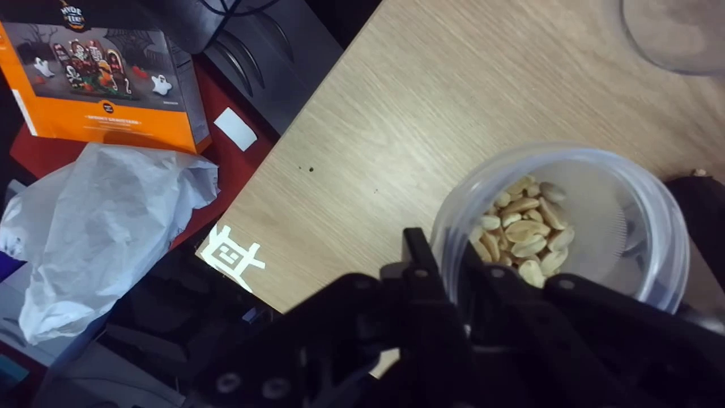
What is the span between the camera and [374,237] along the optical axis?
0.593 m

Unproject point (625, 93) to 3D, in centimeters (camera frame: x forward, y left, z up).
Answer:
(37.7, -23.8, 10.1)

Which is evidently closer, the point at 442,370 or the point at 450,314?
the point at 442,370

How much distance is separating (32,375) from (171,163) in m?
1.737

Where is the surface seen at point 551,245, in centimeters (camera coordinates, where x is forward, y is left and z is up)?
(19.7, -8.9, -1.9)

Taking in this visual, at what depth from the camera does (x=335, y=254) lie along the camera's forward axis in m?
0.633

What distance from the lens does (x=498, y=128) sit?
42.6 centimetres

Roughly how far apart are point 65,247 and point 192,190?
21.3 cm

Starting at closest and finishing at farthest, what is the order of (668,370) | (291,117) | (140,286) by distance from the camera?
(668,370) → (291,117) → (140,286)

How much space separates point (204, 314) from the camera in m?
1.482

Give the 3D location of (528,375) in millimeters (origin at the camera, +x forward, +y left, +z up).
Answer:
(88, -35, -36)

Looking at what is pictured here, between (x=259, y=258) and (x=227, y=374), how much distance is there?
24.04 inches

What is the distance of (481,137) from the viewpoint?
43.9 centimetres

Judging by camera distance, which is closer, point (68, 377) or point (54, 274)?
point (54, 274)

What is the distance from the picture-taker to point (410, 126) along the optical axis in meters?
0.467

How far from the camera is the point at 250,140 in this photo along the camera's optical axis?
78.3 cm

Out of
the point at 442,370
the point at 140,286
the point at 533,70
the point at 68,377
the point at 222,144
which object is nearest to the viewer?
the point at 442,370

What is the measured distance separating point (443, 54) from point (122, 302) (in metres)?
1.552

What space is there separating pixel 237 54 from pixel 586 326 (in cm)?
78.2

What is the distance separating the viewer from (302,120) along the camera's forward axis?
500mm

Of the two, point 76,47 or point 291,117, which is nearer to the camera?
point 76,47

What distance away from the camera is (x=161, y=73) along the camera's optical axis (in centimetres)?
65.0

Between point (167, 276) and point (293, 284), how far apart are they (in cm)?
111.7
